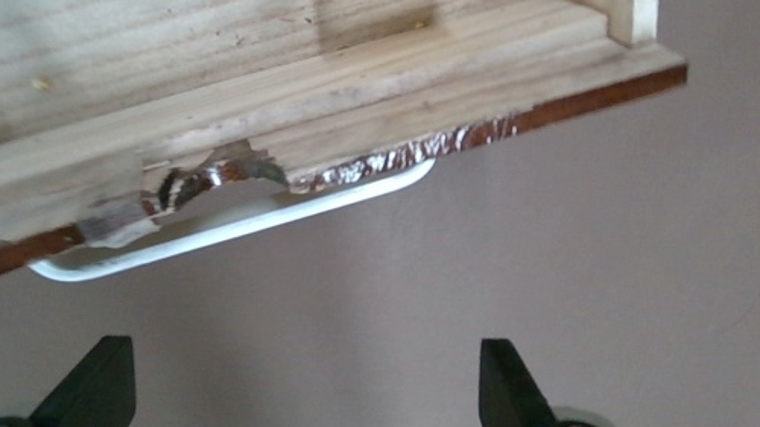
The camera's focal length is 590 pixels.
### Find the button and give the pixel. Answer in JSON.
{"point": null}

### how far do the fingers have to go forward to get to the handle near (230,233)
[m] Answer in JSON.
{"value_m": 0.077}

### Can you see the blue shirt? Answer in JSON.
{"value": false}

